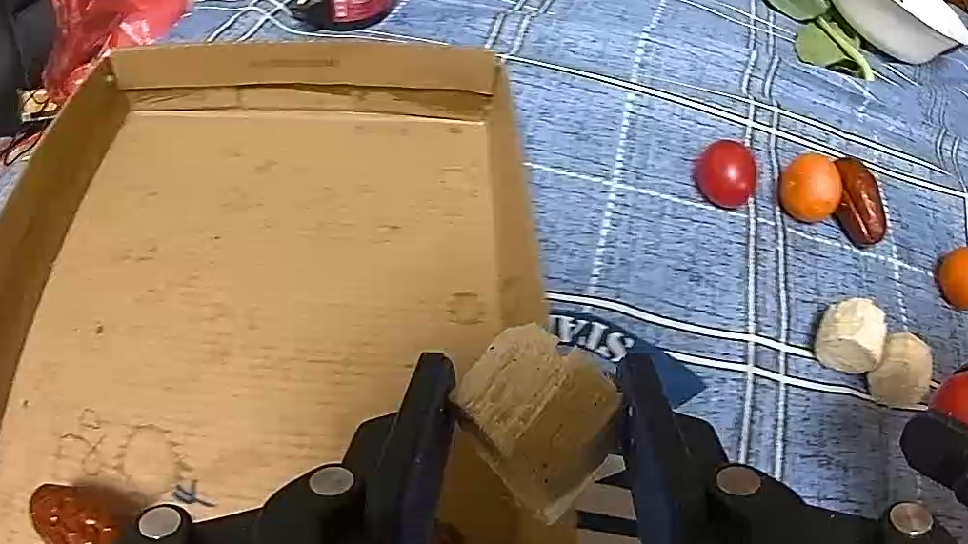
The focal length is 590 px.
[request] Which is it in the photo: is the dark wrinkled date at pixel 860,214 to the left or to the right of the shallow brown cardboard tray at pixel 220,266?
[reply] right
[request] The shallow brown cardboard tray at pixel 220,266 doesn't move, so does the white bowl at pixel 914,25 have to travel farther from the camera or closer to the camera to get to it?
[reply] closer
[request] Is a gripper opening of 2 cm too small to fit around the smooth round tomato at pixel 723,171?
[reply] yep
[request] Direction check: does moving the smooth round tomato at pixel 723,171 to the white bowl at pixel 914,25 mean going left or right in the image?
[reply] right
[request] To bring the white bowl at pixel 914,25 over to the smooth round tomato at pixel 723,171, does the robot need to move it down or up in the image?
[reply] down
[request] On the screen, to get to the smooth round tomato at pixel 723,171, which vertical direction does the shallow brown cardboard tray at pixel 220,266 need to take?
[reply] up
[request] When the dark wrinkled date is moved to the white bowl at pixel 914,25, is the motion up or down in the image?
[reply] up
